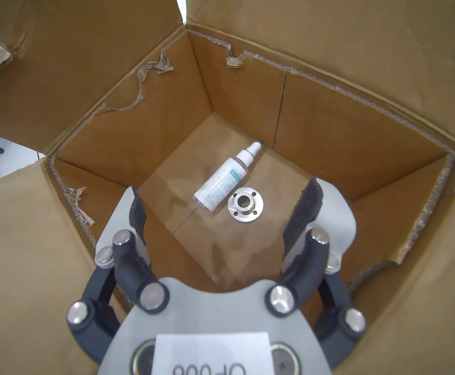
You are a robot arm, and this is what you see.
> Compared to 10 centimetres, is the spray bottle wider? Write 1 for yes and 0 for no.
0
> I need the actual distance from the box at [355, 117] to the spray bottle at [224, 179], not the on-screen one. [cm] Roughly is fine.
17 centimetres
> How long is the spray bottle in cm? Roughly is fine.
14 centimetres
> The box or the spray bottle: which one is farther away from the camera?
the spray bottle
